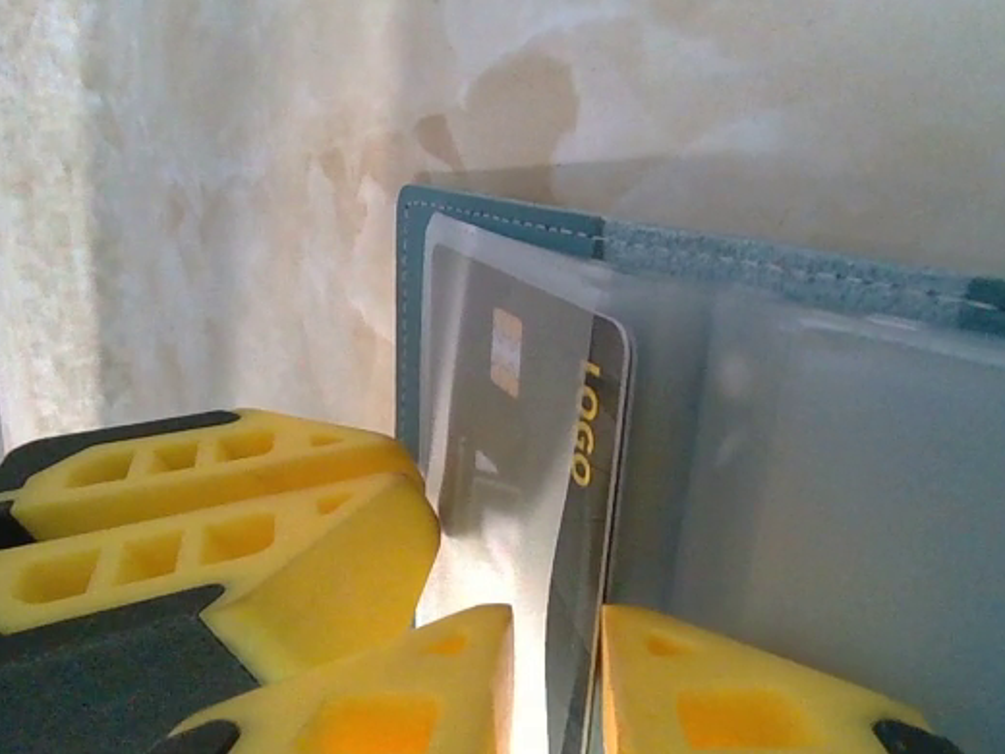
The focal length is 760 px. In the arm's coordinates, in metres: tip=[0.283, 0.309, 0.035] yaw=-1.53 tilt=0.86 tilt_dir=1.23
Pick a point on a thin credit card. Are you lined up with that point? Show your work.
Thin credit card: at (528, 368)
Spot straight below the gripper: (636, 603)
Offset right in the picture ≈ -0.022 m
Offset up in the picture ≈ 0.030 m
Picture right, in the arm's axes = (cos(yaw), sin(yaw)) = (cos(-1.53), sin(-1.53)) = (0.041, -0.999)
Picture up, in the arm's axes = (-sin(yaw), cos(yaw)) = (0.999, 0.041)
Move = offset right * picture right + offset up * picture up = -0.022 * (0.041, -0.999) + 0.030 * (0.999, 0.041) = (0.029, 0.023) m
Goal = tip + move = (0.283, 0.309) + (0.029, 0.023) = (0.312, 0.332) m
Distance to move = sqrt(0.029^2 + 0.023^2) = 0.037 m
Lined up (within 0.02 m)? 0.037 >= 0.02, so no
